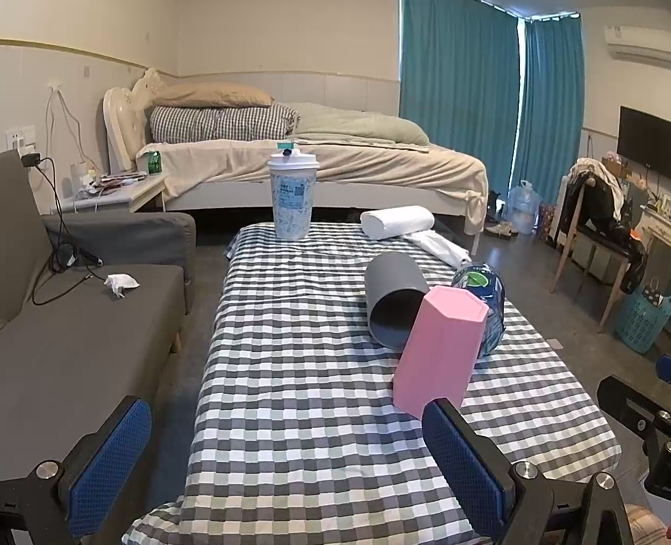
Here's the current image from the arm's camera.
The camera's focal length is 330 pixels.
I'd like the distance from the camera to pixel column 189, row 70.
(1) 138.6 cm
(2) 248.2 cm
2
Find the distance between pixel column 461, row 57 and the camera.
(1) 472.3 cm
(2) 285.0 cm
2
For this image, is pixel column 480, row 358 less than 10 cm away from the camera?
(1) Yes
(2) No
2
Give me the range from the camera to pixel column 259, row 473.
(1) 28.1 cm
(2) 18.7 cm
2
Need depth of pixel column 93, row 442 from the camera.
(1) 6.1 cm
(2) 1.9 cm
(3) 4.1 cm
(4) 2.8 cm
1
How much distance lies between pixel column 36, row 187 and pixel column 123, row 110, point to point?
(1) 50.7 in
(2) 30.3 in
2
